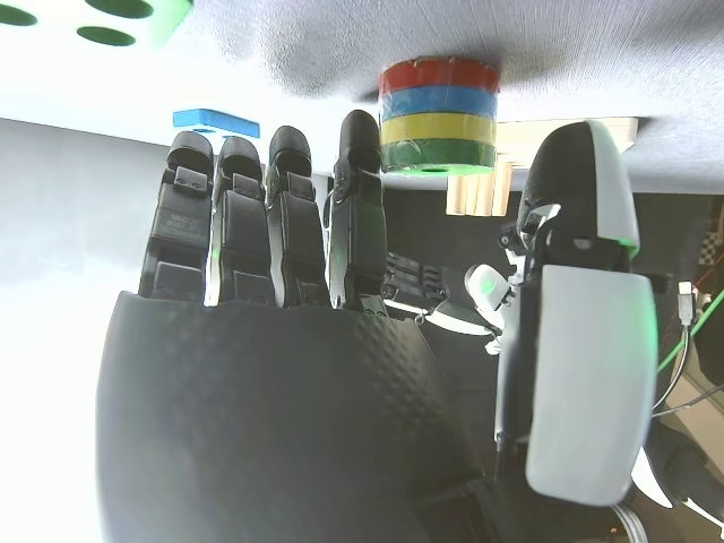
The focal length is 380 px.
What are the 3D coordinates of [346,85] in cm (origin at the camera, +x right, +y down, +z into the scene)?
(-1.1, -9.1, 15.9)

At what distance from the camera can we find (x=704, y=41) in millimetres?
104

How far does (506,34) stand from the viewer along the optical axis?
4.30 inches

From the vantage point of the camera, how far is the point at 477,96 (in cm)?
13.1

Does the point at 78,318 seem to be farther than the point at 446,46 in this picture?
Yes

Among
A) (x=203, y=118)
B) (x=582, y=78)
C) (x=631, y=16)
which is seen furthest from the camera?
(x=203, y=118)

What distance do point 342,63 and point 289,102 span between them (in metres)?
0.06

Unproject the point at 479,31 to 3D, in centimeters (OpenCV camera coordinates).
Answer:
(3.1, -7.8, 10.7)

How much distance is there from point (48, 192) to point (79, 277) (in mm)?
70

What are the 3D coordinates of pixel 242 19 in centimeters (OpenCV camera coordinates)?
(-3.8, -8.0, 10.6)

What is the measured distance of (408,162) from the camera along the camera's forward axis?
137 millimetres

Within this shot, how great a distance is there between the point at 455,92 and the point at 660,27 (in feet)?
0.19

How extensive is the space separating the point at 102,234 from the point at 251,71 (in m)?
0.25

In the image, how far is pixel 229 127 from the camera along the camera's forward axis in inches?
8.58

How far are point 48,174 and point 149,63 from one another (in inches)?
7.86

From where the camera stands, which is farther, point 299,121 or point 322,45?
point 299,121

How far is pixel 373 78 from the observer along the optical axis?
150 millimetres

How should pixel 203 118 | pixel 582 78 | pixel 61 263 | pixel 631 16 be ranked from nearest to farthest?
pixel 631 16, pixel 582 78, pixel 203 118, pixel 61 263

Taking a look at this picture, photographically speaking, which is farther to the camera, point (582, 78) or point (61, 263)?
point (61, 263)

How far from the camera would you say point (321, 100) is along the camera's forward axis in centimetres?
18.1

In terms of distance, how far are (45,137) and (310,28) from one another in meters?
0.27

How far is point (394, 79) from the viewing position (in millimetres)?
136

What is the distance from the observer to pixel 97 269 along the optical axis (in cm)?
31.7
